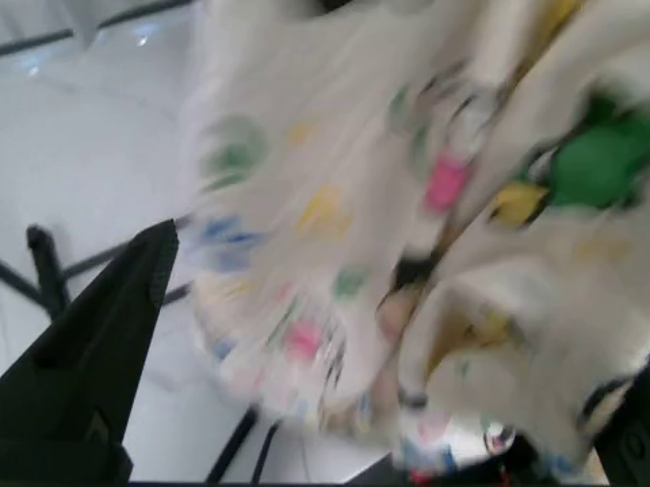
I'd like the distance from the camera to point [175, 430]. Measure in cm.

Roughly 71.2cm.

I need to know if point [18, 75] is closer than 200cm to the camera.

Yes.

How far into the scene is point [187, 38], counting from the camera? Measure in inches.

47.1in, roughly.

